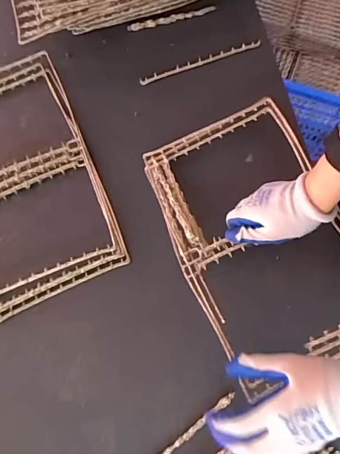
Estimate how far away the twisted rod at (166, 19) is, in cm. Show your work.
Opposite edges: (126, 29), (216, 8)
Real span ≈ 15.9 cm
Apparent span = √((216 - 126)² + (29 - 8)²) = 92 px
Focal length ≈ 370 px
Depth = focal length · real span / apparent span = 370 · 15.9 / 92 = 63.9 cm
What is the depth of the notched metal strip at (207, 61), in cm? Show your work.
Opposite edges: (139, 82), (261, 41)
Real span ≈ 21.6 cm
Apparent span = √((261 - 139)² + (82 - 41)²) = 129 px
Depth = focal length · real span / apparent span = 370 · 21.6 / 129 = 62.0 cm
